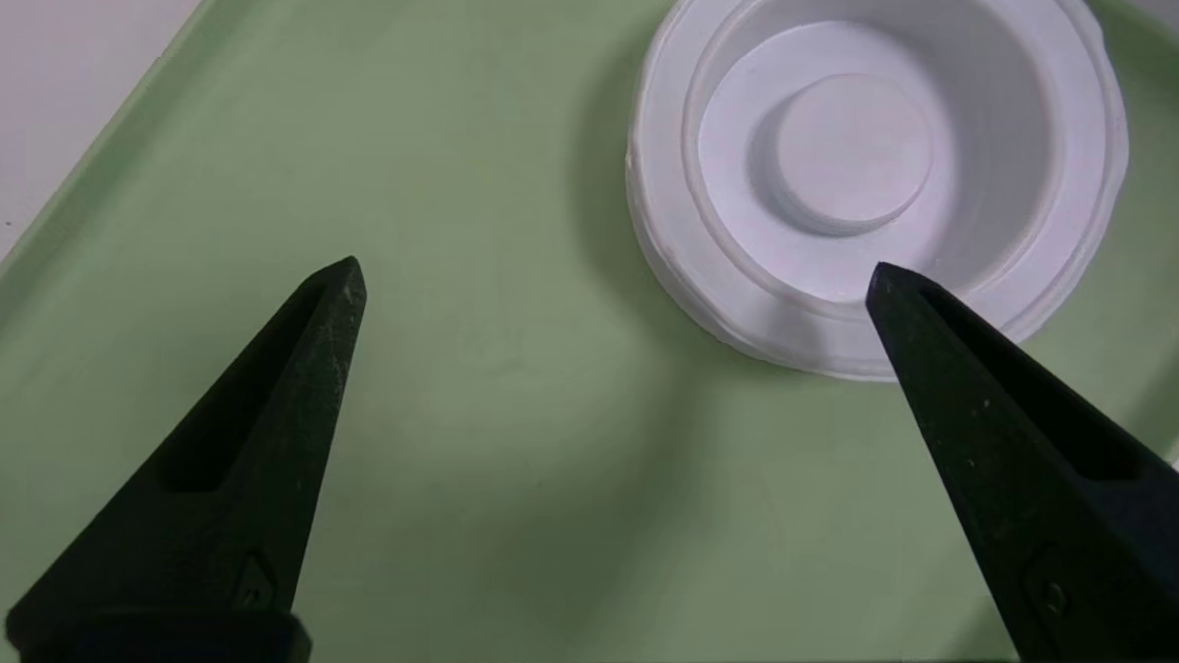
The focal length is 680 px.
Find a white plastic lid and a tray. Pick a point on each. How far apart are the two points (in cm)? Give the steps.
White plastic lid: at (881, 123), depth ≈ 16.0 cm
Tray: at (619, 497), depth ≈ 18.1 cm
Difference across the image ≈ 11.2 cm
Depth difference = 18.1 − 16.0 = 2.1 cm
Total distance = √(difference across the image² + depth difference²) = √(11.2² + 2.1²) = 11.4 cm
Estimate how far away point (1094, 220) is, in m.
0.14
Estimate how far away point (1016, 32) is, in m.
0.15
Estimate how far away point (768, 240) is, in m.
0.16
